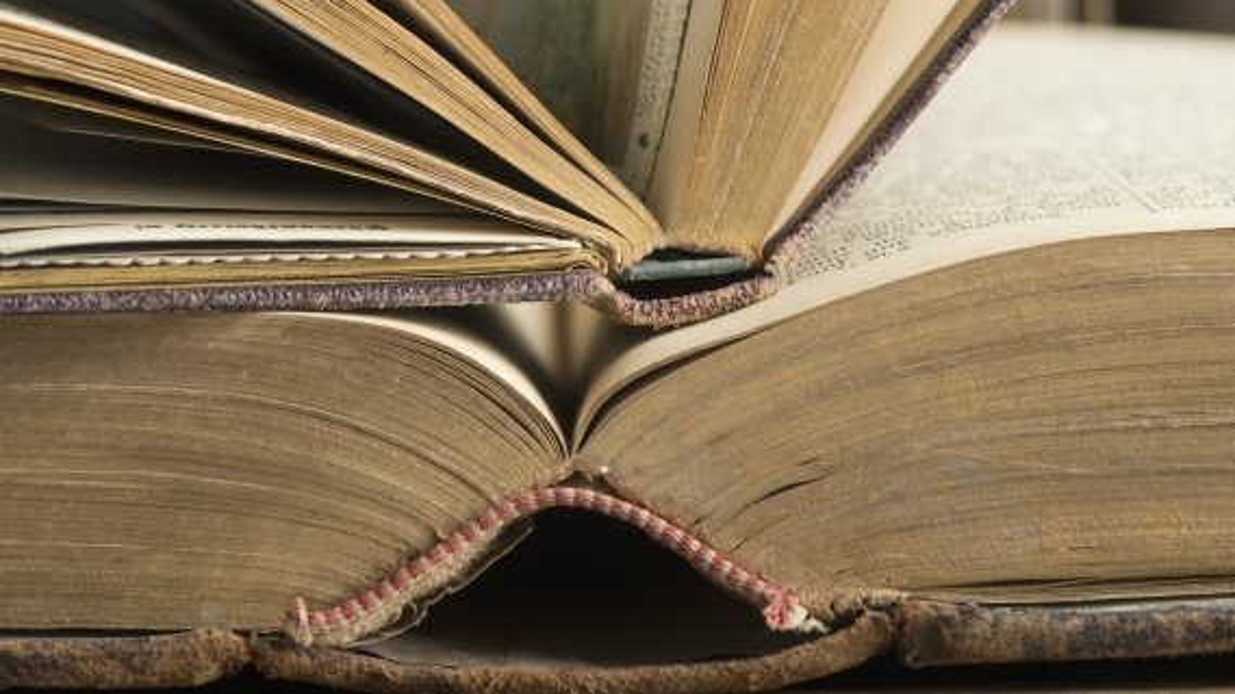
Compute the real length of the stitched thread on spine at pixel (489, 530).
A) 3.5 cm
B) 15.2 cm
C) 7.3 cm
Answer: C
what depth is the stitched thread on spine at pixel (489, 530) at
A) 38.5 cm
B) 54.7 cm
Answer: A
